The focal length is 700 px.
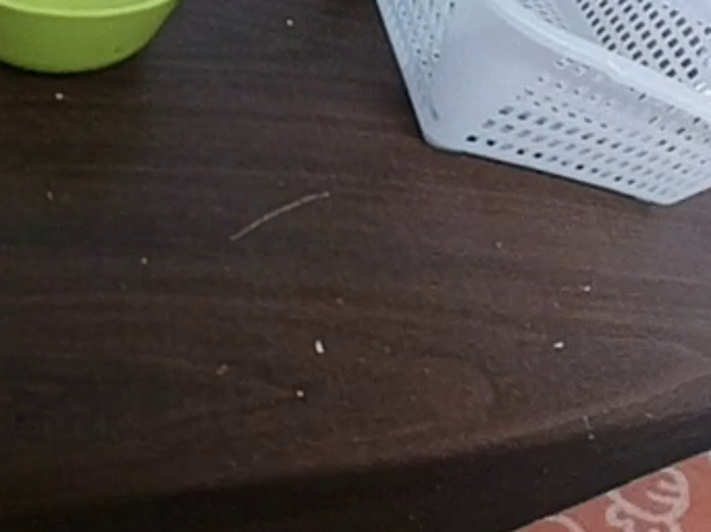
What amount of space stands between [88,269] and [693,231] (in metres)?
0.379

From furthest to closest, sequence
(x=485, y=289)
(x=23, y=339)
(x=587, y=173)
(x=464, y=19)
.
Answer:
(x=587, y=173) > (x=485, y=289) > (x=464, y=19) > (x=23, y=339)

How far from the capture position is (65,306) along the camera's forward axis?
22.1 cm

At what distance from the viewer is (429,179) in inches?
13.34

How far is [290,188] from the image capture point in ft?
0.970

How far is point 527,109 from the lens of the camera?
0.312 m

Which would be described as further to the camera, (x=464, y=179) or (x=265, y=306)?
(x=464, y=179)

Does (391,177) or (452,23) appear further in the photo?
(391,177)

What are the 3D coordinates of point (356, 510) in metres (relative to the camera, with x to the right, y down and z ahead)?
(0.001, 0.081, 0.224)

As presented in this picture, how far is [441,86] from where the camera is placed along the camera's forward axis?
12.58 inches

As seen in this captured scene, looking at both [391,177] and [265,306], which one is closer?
[265,306]

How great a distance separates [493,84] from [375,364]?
5.21 inches

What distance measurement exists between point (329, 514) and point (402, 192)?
159mm

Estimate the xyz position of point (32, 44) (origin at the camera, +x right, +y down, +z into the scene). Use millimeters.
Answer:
(-123, -89, 243)

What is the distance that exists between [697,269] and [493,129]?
183 mm

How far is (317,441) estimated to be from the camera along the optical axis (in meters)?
0.233

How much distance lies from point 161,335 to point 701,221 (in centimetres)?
38.0

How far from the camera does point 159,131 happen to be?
28.4cm

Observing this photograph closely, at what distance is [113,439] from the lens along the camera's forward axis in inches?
7.99

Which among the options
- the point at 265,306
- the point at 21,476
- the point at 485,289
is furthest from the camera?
the point at 485,289

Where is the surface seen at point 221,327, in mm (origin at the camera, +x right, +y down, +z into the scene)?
(-47, 21, 243)

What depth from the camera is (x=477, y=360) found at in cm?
28.6

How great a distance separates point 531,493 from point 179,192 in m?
0.183
